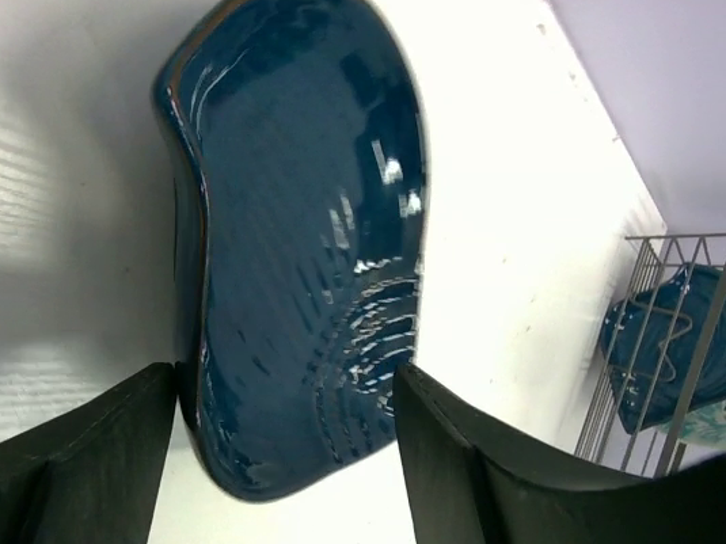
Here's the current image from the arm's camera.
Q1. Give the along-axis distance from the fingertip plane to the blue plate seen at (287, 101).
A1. 6.1 cm

